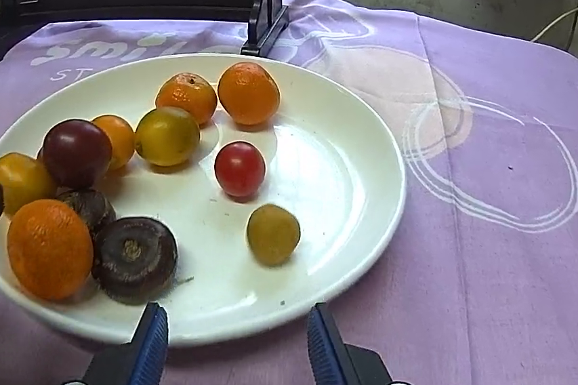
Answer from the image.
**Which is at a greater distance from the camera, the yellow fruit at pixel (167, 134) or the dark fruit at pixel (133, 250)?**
The yellow fruit.

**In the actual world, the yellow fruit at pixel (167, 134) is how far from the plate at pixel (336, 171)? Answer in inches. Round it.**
About 4 inches.

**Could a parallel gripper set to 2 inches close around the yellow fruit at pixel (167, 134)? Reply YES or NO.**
YES.

